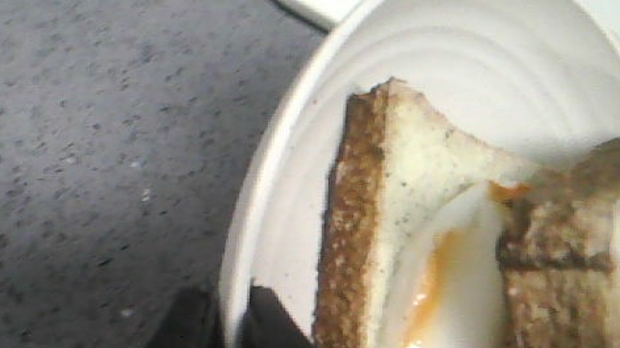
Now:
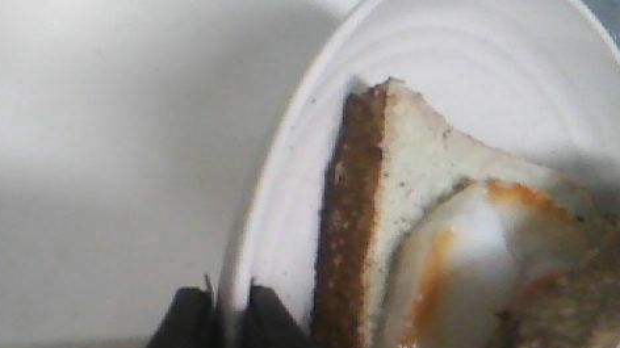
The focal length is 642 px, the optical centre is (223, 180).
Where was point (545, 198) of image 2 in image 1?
out of view
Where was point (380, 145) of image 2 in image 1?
moved
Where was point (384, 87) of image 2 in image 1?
moved
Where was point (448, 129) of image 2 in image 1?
moved
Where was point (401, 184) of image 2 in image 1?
moved
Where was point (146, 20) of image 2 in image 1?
out of view
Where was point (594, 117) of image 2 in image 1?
out of view
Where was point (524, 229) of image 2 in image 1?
out of view
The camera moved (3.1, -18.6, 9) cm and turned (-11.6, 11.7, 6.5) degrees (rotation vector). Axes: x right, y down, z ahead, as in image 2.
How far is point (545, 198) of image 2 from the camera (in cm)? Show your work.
Match in image 1: out of view, so can't triangulate
Depth ≈ 18.4 cm
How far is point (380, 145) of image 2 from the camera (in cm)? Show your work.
Match in image 1: it moved, so can't triangulate
Depth ≈ 15.7 cm
